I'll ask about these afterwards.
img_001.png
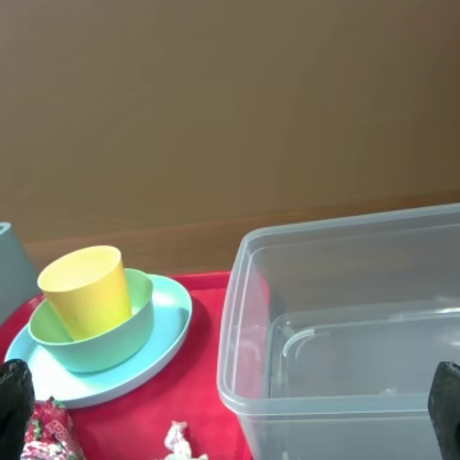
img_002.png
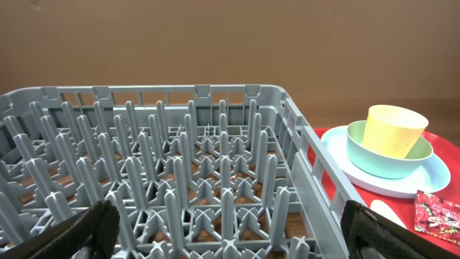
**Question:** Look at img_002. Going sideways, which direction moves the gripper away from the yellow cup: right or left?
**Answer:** left

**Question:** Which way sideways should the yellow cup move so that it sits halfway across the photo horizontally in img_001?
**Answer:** right

